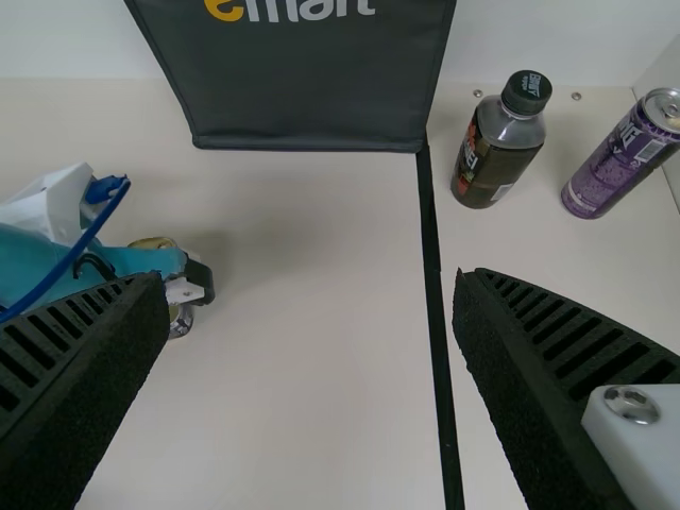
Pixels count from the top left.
Which has more distance from the camera: point [451, 82] or point [337, 269]? That's point [451, 82].
With point [309, 276] as zero, what's the depth of point [479, 48]? Roughly 0.09 metres.
Can you estimate how far point [614, 99] is from point [309, 276]? I'd say 0.52 metres.
Guess how far point [614, 99] is from the lens. I'd estimate 0.61 metres.
Along the viewing direction, how far away is point [321, 22]? Estimated at 0.39 metres.
Camera-to-point [202, 354] range? Around 0.43 metres.
How far would I have to move to get from point [321, 22] to point [451, 82] in a straight line? 0.29 metres or so.
